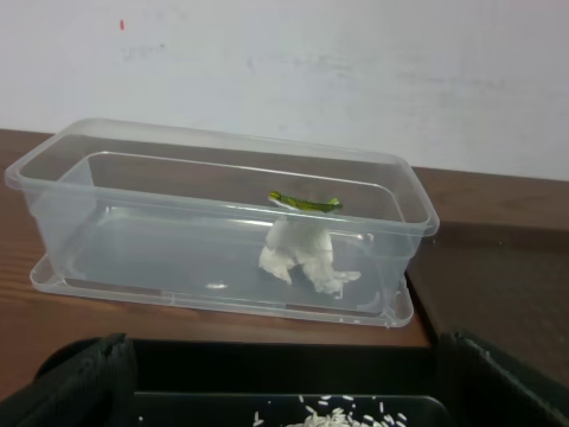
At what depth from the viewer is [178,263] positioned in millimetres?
307

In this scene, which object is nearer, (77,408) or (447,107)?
(77,408)

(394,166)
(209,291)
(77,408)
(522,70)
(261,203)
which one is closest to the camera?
(77,408)

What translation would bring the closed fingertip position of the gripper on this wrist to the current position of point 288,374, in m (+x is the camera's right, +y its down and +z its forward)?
(0.004, 0.074, 0.162)

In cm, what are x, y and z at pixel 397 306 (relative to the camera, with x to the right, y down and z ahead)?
(9.9, 8.1, 33.7)

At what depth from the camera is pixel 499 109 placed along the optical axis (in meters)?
0.577

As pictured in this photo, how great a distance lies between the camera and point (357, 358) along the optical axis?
25.9 cm

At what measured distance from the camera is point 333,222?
26.9cm

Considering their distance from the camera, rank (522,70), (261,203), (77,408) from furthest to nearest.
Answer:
(522,70), (261,203), (77,408)

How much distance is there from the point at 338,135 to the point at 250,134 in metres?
0.134

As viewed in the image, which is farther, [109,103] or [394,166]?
[109,103]

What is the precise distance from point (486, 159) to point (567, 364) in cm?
38.8

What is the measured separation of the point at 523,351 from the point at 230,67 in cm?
47.2

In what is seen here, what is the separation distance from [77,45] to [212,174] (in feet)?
0.981

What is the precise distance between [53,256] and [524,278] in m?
0.448

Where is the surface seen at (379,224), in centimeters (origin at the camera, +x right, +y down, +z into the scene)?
(6.7, 0.8, 26.9)

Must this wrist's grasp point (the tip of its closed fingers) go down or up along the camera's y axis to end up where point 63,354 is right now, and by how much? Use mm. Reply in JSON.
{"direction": "down", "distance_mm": 48}

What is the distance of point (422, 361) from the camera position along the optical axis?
0.262 meters

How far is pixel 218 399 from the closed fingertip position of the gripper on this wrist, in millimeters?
185

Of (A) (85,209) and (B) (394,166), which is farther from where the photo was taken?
(B) (394,166)

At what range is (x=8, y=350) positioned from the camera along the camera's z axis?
0.875 feet

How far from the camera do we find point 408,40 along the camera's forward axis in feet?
1.717

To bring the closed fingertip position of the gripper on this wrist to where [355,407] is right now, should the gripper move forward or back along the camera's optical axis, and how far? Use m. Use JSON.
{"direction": "forward", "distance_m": 0.161}

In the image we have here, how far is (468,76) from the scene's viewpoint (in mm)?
550

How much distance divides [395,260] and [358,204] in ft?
0.359

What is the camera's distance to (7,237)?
1.212 ft

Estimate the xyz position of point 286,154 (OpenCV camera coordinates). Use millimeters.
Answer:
(2, -58, 382)
